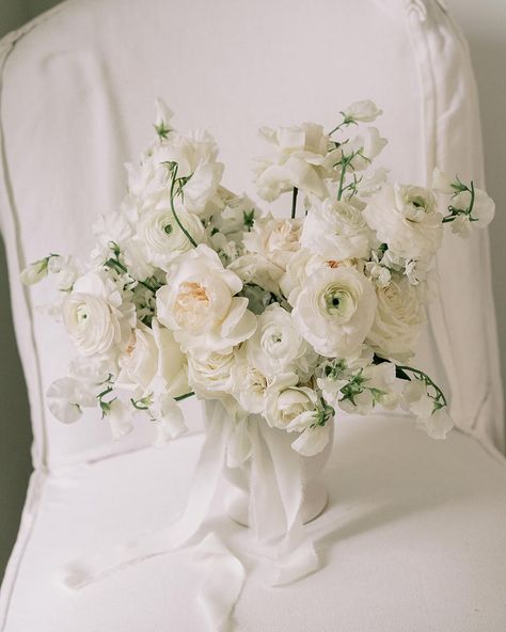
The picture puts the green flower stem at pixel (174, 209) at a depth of 94.8 cm.
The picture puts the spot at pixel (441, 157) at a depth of 125.8 cm.
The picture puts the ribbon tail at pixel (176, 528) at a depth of 107.7 cm.
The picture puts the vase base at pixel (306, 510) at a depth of 109.1 cm.
